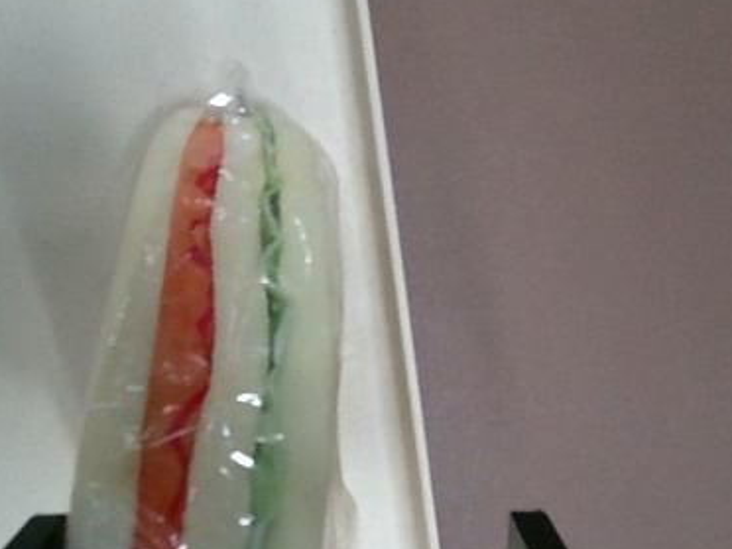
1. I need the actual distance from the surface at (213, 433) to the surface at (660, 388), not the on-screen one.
17.4 centimeters.
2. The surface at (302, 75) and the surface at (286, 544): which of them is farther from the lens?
The surface at (302, 75).
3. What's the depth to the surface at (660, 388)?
26.3 centimeters.
